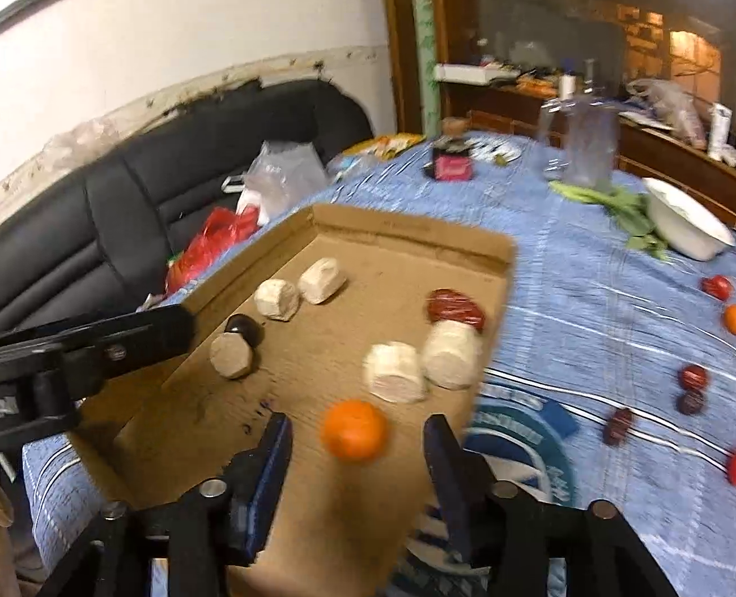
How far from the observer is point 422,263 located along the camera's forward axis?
0.988 feet

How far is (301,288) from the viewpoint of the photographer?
261mm

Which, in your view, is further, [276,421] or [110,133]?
[110,133]

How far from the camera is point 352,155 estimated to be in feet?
3.479

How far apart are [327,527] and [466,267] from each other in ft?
0.749

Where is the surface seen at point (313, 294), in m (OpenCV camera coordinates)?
(-0.041, -0.003, 0.259)

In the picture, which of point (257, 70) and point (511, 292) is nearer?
point (511, 292)

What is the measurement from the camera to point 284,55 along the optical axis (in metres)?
1.133

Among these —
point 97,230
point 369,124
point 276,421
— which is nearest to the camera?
point 276,421

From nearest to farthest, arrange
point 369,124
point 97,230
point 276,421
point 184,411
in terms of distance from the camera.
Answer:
1. point 276,421
2. point 184,411
3. point 97,230
4. point 369,124

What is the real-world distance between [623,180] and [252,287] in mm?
618

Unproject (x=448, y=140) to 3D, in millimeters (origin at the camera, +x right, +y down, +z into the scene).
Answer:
(107, -212, 422)

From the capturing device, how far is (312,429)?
0.185 m

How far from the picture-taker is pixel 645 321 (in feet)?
0.751

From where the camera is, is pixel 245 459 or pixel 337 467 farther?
pixel 337 467

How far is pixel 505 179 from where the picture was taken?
45.3cm

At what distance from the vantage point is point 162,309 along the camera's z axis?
4.24 inches

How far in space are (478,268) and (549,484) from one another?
18.5cm

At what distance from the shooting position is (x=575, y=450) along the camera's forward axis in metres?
0.161

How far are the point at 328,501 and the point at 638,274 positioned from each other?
0.344 metres

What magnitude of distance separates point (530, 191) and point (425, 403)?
1.169ft

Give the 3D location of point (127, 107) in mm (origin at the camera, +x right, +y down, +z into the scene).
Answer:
(-795, -678, 838)

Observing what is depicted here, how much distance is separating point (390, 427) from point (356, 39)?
1.696m
